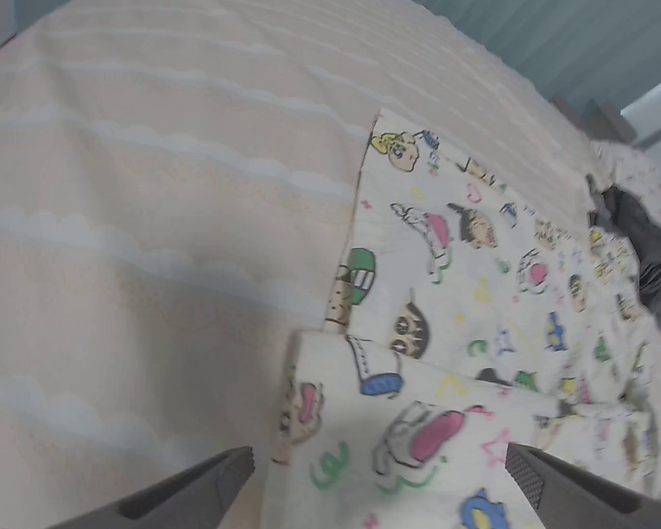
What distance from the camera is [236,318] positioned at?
121 mm

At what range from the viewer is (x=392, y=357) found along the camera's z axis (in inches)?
4.55

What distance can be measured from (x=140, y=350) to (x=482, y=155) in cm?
35.6

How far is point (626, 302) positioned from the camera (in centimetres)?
26.6

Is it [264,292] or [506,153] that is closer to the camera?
[264,292]

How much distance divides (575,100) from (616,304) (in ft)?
5.489

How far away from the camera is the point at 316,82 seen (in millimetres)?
231

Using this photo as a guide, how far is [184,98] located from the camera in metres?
0.177

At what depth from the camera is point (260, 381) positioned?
111 mm

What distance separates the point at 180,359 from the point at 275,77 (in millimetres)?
229

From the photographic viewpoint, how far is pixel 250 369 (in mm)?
112

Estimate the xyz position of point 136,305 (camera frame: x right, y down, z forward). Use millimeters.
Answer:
(-87, 14, 108)

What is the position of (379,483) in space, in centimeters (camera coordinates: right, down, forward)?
(1.7, 9.0, 8.8)

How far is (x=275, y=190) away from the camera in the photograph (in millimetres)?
161

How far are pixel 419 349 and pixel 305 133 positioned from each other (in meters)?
0.165

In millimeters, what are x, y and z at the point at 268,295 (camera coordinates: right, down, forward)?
(-30, 14, 130)

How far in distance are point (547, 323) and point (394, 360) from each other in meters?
0.186

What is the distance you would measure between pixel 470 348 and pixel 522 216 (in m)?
0.195

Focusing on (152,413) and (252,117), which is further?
(252,117)

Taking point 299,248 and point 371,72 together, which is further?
point 371,72

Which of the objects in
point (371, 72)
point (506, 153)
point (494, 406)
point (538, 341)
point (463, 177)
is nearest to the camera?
point (494, 406)

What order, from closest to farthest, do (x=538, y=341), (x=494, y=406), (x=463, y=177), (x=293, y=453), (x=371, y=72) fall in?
(x=293, y=453) → (x=494, y=406) → (x=538, y=341) → (x=463, y=177) → (x=371, y=72)

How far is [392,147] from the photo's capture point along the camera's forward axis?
211 millimetres
